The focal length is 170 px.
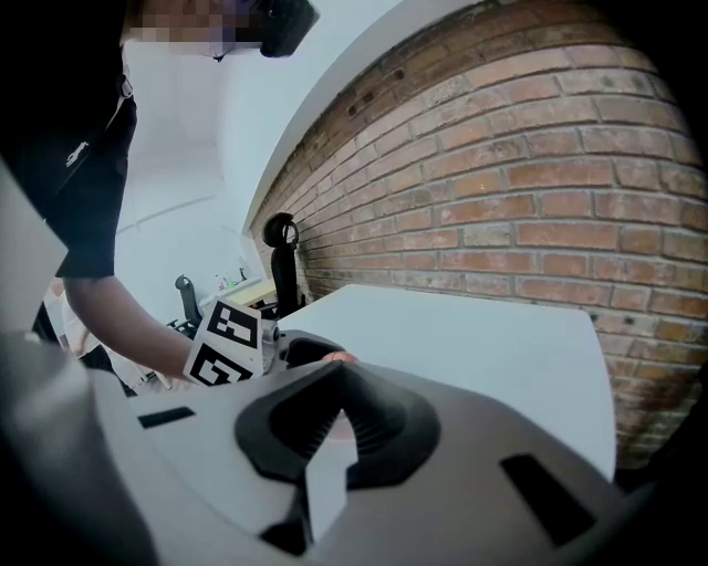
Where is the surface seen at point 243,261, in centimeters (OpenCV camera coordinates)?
(-148.8, -29.8, 211.3)

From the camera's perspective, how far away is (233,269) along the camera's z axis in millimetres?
2048

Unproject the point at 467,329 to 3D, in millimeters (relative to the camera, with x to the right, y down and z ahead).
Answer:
(234, 95, 289)

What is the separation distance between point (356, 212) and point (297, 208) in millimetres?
461

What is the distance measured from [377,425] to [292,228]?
0.940 m

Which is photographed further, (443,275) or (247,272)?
(247,272)

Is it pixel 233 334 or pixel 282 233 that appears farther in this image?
pixel 282 233

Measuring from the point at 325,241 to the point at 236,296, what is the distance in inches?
43.86

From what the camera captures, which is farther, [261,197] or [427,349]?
[261,197]

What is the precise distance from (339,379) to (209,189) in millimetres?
2884

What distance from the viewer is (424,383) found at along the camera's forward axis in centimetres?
7.8

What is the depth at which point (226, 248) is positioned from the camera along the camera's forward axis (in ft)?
6.452

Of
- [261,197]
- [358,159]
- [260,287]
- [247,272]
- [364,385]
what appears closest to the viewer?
[364,385]

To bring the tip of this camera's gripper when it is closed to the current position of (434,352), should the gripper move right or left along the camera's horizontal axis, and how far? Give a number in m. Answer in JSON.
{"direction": "right", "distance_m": 0.160}

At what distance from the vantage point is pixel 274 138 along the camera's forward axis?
20.52 inches

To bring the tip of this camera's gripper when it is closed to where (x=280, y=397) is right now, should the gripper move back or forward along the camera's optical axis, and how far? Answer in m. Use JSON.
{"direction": "back", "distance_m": 0.045}

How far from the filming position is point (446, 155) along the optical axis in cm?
29.2

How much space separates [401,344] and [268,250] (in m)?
1.662

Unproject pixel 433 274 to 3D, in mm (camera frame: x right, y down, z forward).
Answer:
(234, -22, 444)

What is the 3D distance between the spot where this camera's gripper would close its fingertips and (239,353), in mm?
93

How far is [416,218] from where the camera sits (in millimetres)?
416

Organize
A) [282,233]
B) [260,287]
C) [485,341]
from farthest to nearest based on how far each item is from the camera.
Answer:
[260,287] → [282,233] → [485,341]

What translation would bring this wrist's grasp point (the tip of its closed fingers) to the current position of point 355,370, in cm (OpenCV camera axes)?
(1.0, 0.1, -1.0)

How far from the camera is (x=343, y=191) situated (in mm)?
568

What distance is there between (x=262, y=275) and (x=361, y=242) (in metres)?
2.026

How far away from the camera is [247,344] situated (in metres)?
0.139

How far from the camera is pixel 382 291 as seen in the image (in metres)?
0.582
